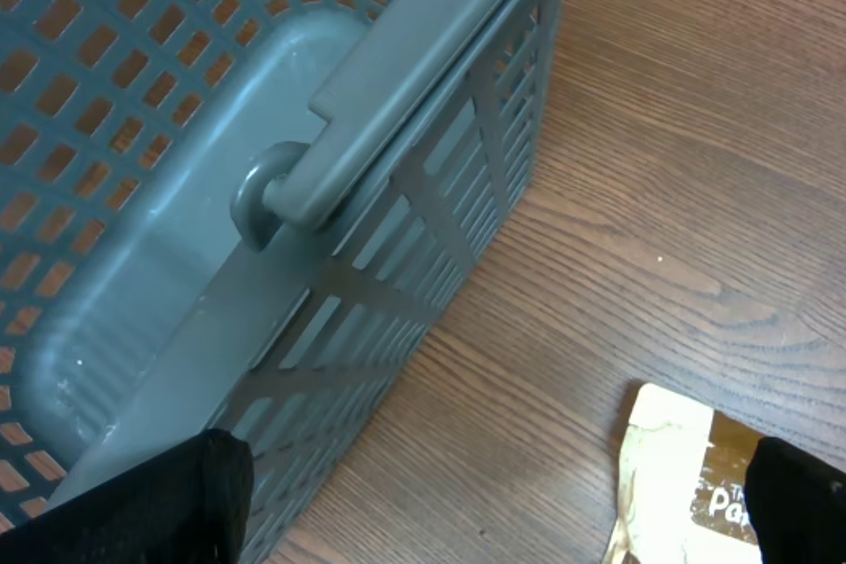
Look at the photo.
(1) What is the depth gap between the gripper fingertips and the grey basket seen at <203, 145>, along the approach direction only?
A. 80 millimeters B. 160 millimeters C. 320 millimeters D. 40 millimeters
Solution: C.
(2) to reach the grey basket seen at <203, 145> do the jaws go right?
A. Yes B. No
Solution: B.
